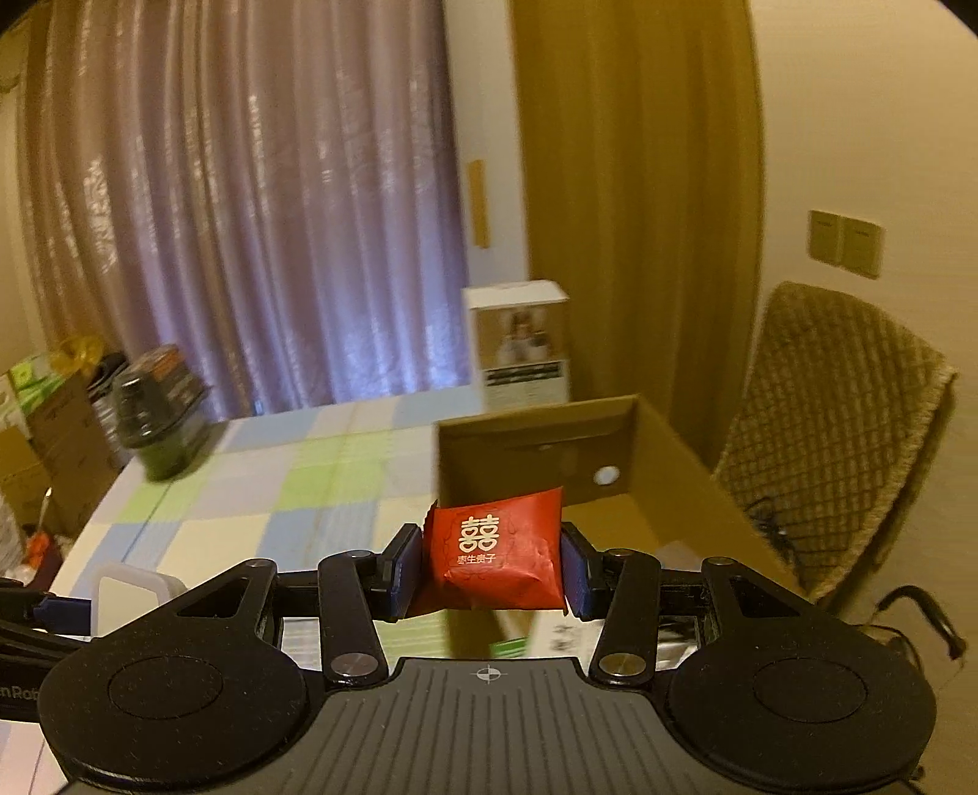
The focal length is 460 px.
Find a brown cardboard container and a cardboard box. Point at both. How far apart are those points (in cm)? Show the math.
Brown cardboard container: at (664, 498), depth ~ 42.0 cm
Cardboard box: at (518, 324), depth ~ 60.6 cm
Gap in the image plane ~ 24.4 cm
Depth gap = 60.6 - 42.0 = 18.6 cm
Total distance = sqrt(gap in the image plane**2 + depth gap**2) = sqrt(24.4**2 + 18.6**2) = 30.7 cm
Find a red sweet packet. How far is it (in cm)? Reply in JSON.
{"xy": [490, 556], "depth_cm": 12.7}
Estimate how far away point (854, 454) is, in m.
0.546
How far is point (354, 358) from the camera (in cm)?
162.0
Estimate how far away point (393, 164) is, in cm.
130.0
